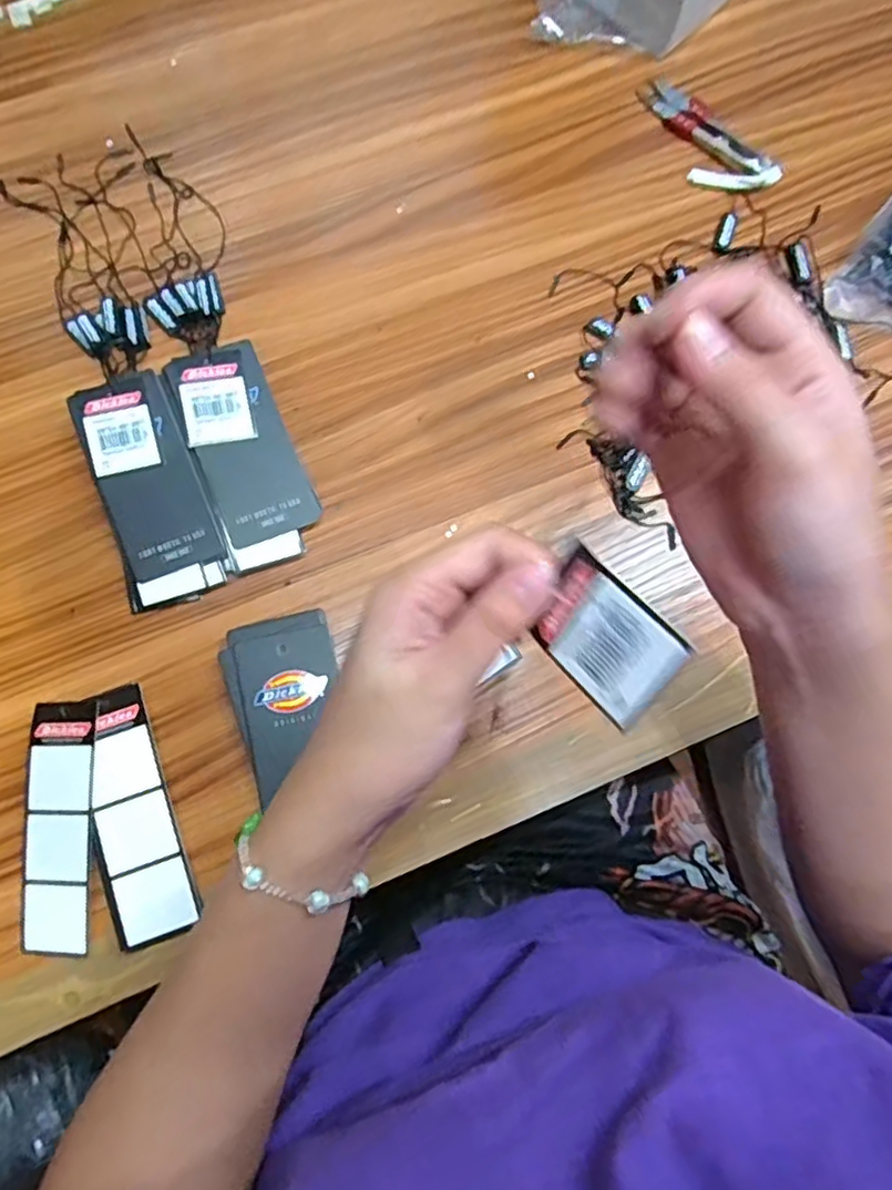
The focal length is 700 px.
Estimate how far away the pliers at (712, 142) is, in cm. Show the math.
Edge pixels: (640, 91), (767, 188)
True size across the view: about 10.2 cm
Size in the image = sqrt((767 - 640)^2 + (188 - 91)^2) = 160 px
Depth = focal length * true size / size in the image = 700 * 10.2 / 160 = 44.6 cm
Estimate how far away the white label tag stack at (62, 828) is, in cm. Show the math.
Edge pixels: (62, 701), (54, 956)
True size across the view: about 12.4 cm
Size in the image = sqrt((62 - 54)^2 + (956 - 701)^2) = 255 px
Depth = focal length * true size / size in the image = 700 * 12.4 / 255 = 34.0 cm
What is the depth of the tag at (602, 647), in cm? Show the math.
Edge pixels: (560, 558), (679, 671)
True size across the view: about 5.0 cm
Size in the image = sqrt((679 - 560)^2 + (671 - 558)^2) = 164 px
Depth = focal length * true size / size in the image = 700 * 5.0 / 164 = 21.3 cm
